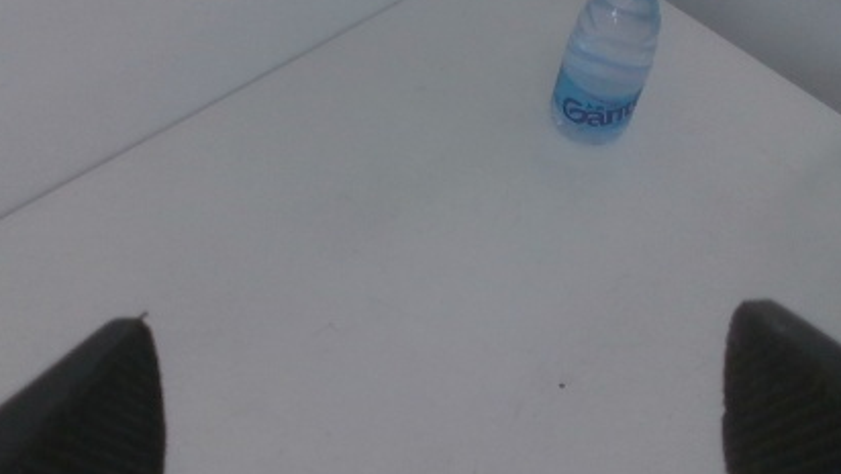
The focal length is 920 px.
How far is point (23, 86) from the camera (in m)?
0.591
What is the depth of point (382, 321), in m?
0.622
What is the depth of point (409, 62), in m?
0.789
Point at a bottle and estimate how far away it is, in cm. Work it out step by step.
Location: (617, 29)
Edge pixels: (573, 31), (652, 58)
Apparent size = √((652 − 573)² + (58 − 31)²) = 83 px
Physical size ≈ 6.0 cm
Distance = focal length × physical size / apparent size = 920 × 6.0 / 83 = 66.5 cm
